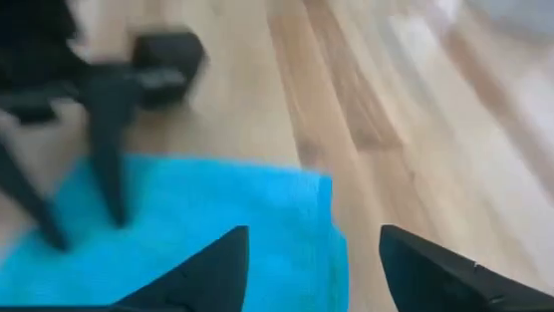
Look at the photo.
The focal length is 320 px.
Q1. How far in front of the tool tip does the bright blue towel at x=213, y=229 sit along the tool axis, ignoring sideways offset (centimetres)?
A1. 6.7

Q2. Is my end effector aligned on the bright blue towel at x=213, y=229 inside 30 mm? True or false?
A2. false

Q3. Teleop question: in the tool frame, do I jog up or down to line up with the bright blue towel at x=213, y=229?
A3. down

